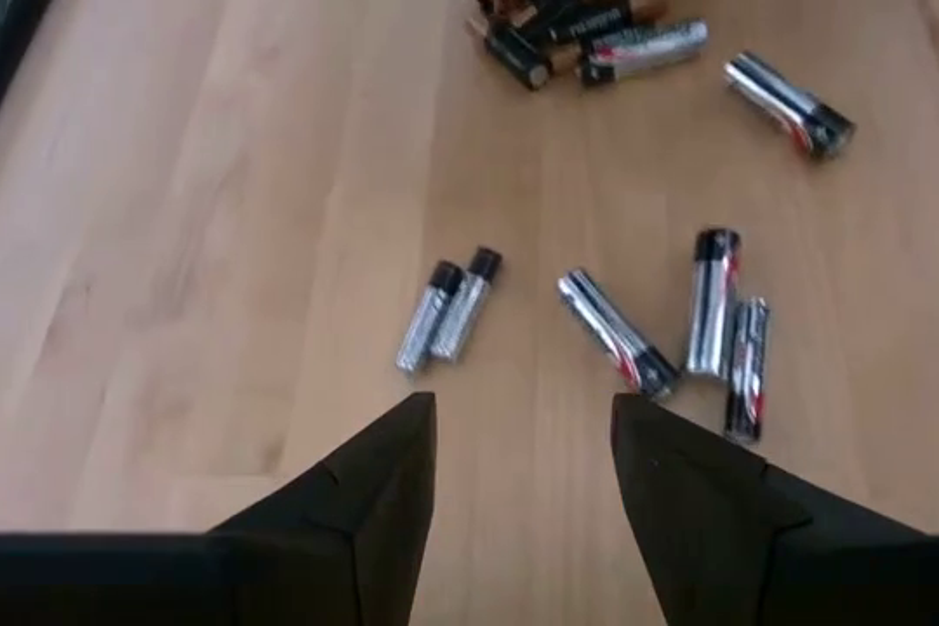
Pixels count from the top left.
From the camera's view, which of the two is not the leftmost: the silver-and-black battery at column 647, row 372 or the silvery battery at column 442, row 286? the silver-and-black battery
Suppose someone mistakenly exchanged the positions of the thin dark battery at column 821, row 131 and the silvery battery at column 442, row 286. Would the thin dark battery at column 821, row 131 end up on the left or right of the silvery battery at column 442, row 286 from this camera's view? left
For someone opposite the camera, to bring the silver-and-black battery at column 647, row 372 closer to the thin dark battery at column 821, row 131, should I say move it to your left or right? left
